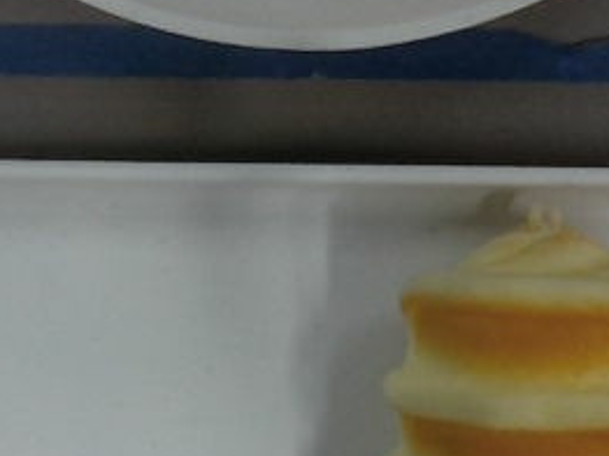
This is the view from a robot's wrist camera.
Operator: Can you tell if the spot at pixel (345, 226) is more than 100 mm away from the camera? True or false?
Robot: True.
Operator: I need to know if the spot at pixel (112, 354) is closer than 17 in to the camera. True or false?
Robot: True.
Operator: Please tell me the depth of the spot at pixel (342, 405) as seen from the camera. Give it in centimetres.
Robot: 22.3 cm.
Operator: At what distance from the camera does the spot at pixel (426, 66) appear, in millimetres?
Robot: 213 mm.
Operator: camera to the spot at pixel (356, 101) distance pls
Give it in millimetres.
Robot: 214 mm.
